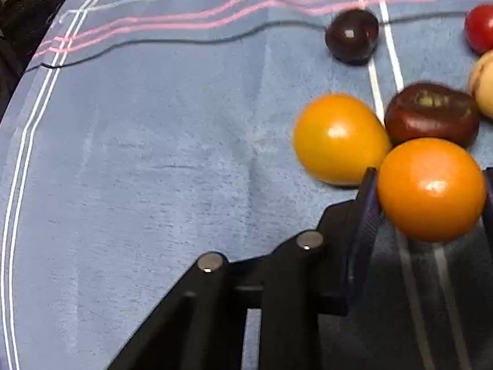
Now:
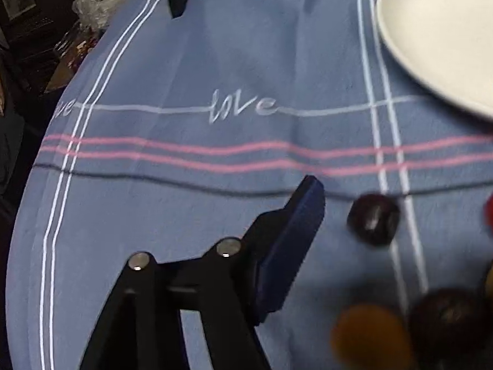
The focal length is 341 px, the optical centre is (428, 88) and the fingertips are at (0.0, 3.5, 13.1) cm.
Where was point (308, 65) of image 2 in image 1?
out of view
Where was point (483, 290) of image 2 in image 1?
[466, 89]
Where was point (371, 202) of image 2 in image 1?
[349, 14]
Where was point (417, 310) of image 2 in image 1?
[393, 104]
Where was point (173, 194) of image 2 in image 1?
[161, 49]
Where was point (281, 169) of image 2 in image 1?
[266, 7]
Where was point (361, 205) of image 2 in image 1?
[339, 18]
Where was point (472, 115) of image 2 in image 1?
out of view
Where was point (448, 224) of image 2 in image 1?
[427, 45]
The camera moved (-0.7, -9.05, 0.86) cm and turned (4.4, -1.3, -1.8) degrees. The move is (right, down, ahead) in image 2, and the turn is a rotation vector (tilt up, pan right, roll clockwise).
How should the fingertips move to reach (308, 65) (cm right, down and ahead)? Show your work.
Match in image 1: out of view, so can't triangulate
Depth by eye: about 26.6 cm
Right of the camera: about -9.8 cm
Down from the camera: about -1.9 cm
From the fingertips = (right, down, depth) - fingertips = (-9.8, -1.9, 26.6) - (0.0, 3.5, 13.1) = (-9.8, -5.4, 13.5) cm
Between the fingers? no
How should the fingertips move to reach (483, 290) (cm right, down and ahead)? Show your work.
Match in image 1: (466, 89)
Lens distortion: too large to triangulate
Depth by eye: about 16.3 cm
Right of the camera: about 3.0 cm
Down from the camera: about 11.1 cm
From the fingertips = (right, down, depth) - fingertips = (3.0, 11.1, 16.3) - (0.0, 3.5, 13.1) = (3.0, 7.6, 3.2) cm
Between the fingers? no
